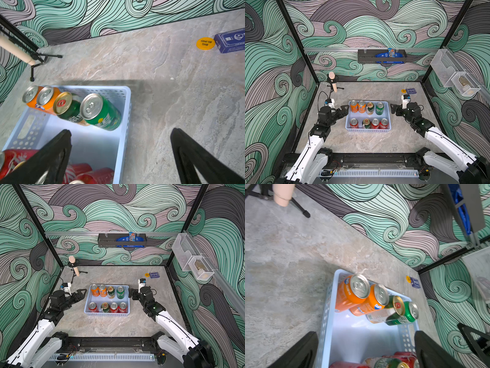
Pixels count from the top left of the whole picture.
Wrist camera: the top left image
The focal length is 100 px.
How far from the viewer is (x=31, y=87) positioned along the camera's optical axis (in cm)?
31.0

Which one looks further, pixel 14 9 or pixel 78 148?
pixel 14 9

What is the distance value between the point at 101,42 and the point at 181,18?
0.366 m

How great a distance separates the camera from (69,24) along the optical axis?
497 millimetres

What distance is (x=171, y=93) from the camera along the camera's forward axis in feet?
1.033

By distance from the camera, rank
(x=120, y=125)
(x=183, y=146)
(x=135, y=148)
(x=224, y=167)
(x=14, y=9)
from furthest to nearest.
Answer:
(x=14, y=9)
(x=120, y=125)
(x=135, y=148)
(x=183, y=146)
(x=224, y=167)

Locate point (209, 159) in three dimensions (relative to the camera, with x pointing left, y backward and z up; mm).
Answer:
(-51, -63, -38)

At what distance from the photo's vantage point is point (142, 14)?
0.431 m

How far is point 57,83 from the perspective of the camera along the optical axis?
19.32 inches

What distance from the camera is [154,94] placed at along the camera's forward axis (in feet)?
1.077

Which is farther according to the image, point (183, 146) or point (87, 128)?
point (87, 128)

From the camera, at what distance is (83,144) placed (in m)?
0.300

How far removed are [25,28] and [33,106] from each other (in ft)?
1.719

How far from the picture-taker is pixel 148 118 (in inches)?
11.51

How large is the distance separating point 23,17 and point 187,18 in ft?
2.544

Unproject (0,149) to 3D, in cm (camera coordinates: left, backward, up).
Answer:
(45.9, -37.4, -20.1)

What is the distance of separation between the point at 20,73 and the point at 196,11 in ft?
3.252
